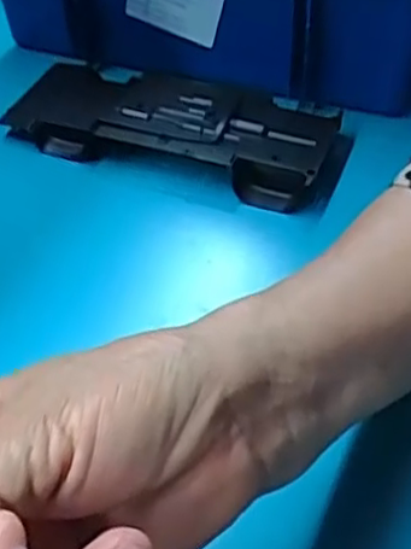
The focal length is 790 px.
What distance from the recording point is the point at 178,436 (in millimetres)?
208

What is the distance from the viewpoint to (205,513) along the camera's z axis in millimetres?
221

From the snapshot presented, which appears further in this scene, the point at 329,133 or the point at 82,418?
the point at 329,133

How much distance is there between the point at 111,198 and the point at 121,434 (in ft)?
0.874

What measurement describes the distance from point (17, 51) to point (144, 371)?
40.4 cm

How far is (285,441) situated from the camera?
0.237 meters

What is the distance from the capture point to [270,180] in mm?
432

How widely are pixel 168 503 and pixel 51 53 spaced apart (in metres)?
0.400

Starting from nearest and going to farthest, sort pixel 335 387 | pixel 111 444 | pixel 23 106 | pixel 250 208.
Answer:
1. pixel 111 444
2. pixel 335 387
3. pixel 250 208
4. pixel 23 106

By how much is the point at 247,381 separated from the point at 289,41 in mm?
311

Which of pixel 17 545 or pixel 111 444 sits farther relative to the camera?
pixel 111 444

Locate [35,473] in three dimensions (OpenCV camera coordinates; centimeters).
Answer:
(-4.0, 4.6, 19.1)

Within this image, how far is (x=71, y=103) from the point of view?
49.0cm

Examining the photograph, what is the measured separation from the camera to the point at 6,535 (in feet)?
0.581

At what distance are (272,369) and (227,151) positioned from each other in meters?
0.222

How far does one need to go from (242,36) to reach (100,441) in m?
0.349

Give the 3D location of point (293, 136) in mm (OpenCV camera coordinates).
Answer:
(49, -77, 437)

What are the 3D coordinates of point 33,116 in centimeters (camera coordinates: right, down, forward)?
(-10.6, -9.7, 47.9)

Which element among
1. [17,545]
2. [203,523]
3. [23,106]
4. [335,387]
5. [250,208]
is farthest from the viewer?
[23,106]

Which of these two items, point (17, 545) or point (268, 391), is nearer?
point (17, 545)

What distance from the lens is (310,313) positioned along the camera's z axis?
0.254 metres

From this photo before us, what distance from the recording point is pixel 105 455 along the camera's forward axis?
7.78 inches

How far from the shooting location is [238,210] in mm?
436
